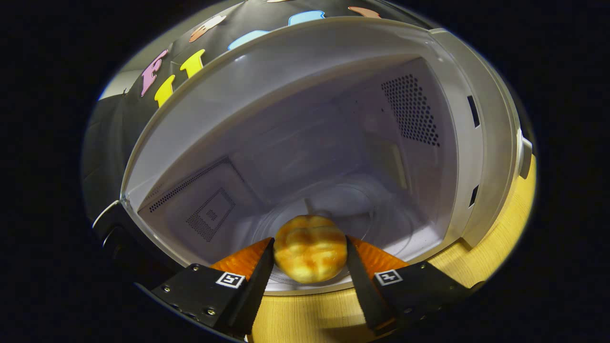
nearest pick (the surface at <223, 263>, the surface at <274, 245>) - the surface at <223, 263>
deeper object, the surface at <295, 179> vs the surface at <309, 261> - the surface at <295, 179>
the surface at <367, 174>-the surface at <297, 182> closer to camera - the surface at <367, 174>
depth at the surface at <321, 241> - 11.6cm
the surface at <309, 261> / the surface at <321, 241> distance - 2.2cm
